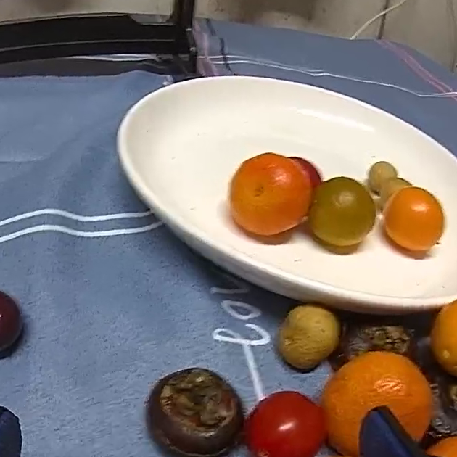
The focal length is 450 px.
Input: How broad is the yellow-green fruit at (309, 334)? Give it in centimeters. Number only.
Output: 2.8
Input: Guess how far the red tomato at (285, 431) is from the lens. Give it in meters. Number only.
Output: 0.145
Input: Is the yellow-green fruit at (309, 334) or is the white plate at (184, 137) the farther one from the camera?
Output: white plate
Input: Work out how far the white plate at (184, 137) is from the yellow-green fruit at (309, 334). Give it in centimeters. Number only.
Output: 18.0
